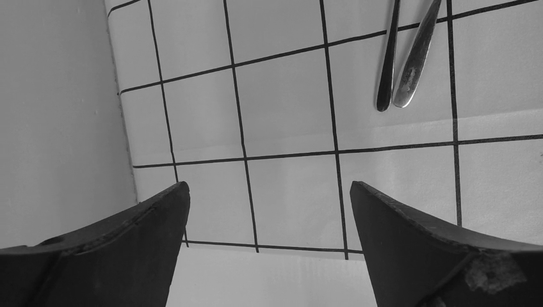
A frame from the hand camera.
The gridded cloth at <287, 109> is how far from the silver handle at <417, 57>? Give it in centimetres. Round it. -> 10 cm.
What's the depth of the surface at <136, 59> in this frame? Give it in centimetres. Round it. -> 28 cm.
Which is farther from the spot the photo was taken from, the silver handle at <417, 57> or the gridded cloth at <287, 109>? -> The gridded cloth.
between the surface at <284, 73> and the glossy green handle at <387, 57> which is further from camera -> The surface at <284, 73>.
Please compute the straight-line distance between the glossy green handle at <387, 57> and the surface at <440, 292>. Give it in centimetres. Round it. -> 17 cm.
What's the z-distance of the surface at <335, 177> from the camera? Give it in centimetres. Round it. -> 22 cm.
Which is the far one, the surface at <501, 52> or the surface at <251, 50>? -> The surface at <251, 50>.
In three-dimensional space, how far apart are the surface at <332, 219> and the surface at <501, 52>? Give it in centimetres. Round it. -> 16 cm.
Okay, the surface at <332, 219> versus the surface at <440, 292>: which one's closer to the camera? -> The surface at <440, 292>.
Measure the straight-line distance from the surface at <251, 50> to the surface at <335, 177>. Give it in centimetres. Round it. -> 13 cm.
